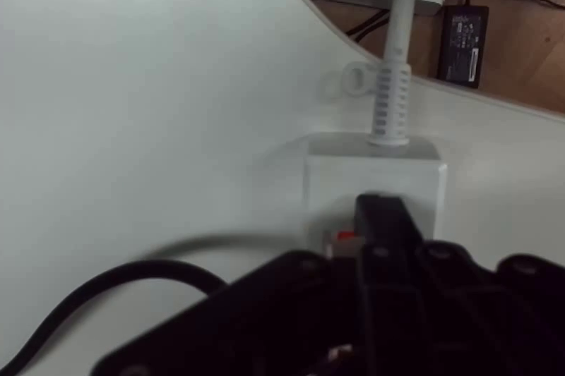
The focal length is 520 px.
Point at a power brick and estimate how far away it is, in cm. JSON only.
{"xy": [462, 48], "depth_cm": 87.7}
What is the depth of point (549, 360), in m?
0.08
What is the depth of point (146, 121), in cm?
21.5
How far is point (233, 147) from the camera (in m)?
0.22
